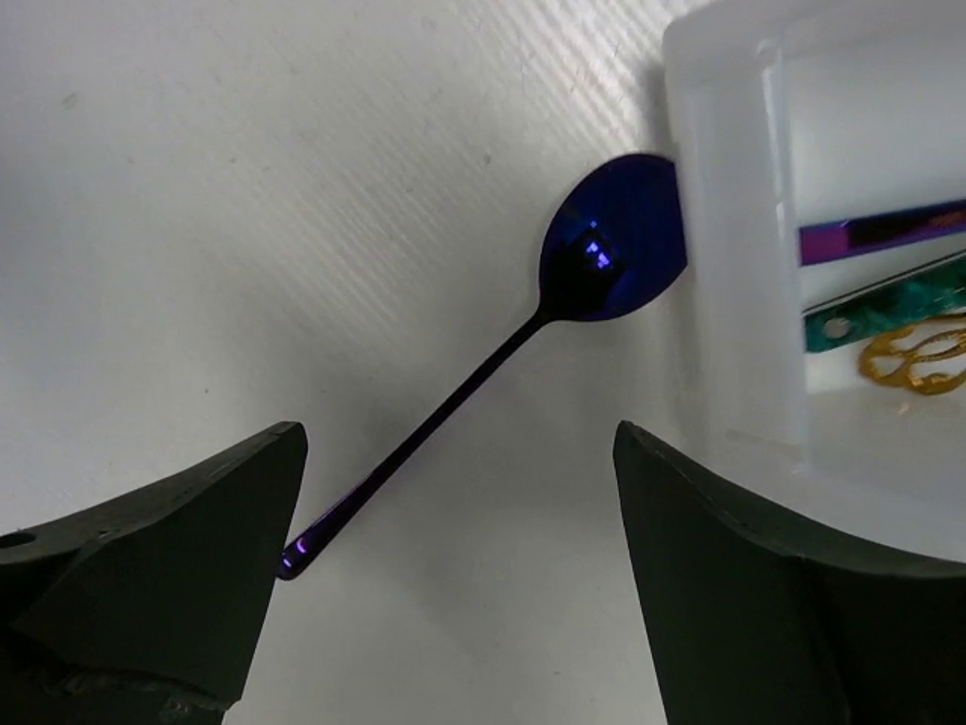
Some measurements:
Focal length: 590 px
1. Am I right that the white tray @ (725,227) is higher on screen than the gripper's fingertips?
Yes.
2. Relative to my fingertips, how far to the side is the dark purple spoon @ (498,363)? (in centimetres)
Looks like 1.1 cm right.
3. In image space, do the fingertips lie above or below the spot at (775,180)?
The fingertips appear below the spot at (775,180) in the image.
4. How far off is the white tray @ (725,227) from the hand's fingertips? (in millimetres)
Looks like 83 mm.
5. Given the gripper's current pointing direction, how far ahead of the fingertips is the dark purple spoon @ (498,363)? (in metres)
Close to 0.045 m.
